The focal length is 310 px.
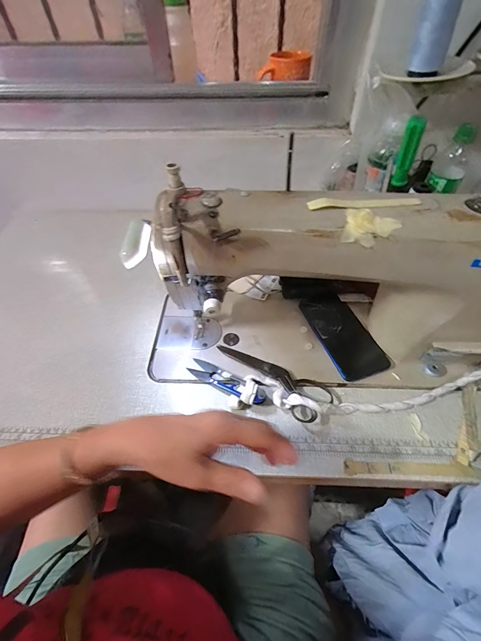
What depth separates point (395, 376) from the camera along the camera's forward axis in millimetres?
427

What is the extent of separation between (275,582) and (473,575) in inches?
9.70

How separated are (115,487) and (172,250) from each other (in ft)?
1.458

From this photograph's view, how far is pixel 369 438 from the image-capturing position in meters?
0.375

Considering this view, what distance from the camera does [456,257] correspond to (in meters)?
0.302

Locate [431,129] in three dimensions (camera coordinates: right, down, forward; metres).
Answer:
(0.348, -0.348, 0.558)

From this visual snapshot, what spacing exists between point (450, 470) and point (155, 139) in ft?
2.364

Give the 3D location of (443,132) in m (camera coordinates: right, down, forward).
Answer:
(0.372, -0.345, 0.562)

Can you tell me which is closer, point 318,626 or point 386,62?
point 318,626

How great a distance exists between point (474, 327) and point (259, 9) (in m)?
1.359

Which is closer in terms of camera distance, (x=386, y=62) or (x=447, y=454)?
(x=447, y=454)

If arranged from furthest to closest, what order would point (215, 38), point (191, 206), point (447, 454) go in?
point (215, 38) > point (447, 454) > point (191, 206)

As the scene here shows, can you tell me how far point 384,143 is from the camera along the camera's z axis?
489 millimetres

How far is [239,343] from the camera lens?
466 mm

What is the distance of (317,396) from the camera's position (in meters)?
0.409

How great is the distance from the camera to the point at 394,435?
1.235 feet

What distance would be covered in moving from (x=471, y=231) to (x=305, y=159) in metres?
0.381

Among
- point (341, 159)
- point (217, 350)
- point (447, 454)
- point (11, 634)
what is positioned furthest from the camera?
point (341, 159)

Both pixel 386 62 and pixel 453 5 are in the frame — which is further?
pixel 386 62

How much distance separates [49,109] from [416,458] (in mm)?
847

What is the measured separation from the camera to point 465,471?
347 mm

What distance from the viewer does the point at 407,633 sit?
33.4cm

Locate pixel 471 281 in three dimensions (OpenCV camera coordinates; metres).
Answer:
(0.241, -0.041, 0.320)
